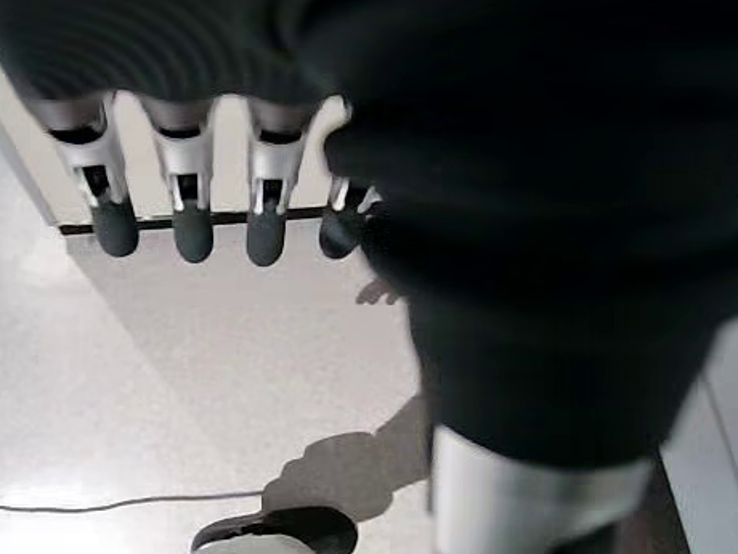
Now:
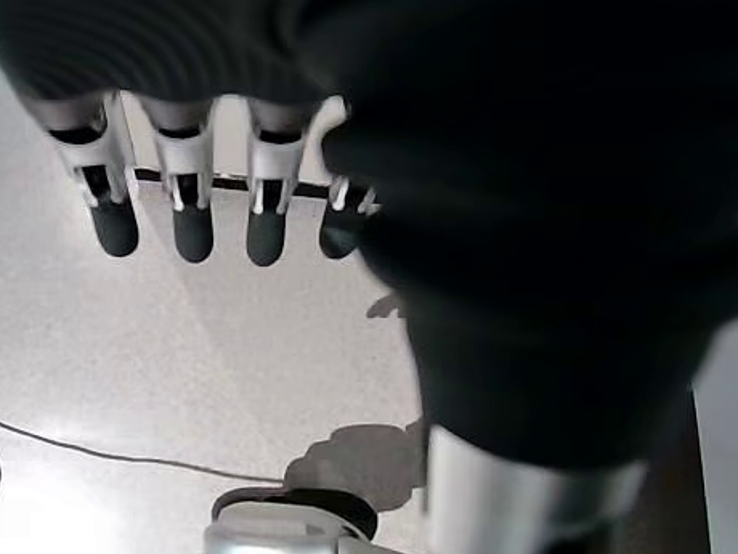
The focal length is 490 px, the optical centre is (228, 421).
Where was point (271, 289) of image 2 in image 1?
[214, 320]
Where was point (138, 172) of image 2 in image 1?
[61, 229]
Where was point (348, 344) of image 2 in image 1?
[297, 359]
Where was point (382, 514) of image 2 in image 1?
[362, 524]
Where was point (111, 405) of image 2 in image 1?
[72, 463]
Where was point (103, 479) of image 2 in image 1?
[76, 540]
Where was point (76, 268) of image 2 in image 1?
[15, 333]
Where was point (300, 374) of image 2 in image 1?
[256, 397]
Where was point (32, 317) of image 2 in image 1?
out of view
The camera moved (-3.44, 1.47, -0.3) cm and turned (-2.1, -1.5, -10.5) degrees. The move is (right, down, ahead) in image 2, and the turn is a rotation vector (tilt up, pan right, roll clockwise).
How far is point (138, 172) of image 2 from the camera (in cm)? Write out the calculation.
Same point in image 1: (61, 229)
Lens distortion: small
Corrected for the turn = (61, 229) rotated by (2.1, 1.5, 10.5) degrees = (112, 183)
Parallax in x = 112 - 138 = -26 px
Pixels from centre = 112 - 228 = -116 px
Depth = (focal length × move right - pixels from centre × move ahead) / parallax = (490 × (-3.44) - (-116) × (-0.3)) / (-26) = (-1685.6 - 34.8) / (-26) = -1720.4 / (-26) = 66.2 cm
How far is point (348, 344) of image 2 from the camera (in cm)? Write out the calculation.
Same point in image 1: (297, 359)
Lens distortion: small
Corrected for the turn = (297, 359) rotated by (2.1, 1.5, 10.5) degrees = (322, 355)
Parallax in x = 322 - 348 = -26 px
Pixels from centre = 322 - 228 = 94 px
Depth = (focal length × move right - pixels from centre × move ahead) / parallax = (490 × (-3.44) - 94 × (-0.3)) / (-26) = (-1685.6 - (-28.2)) / (-26) = -1657.4 / (-26) = 63.7 cm
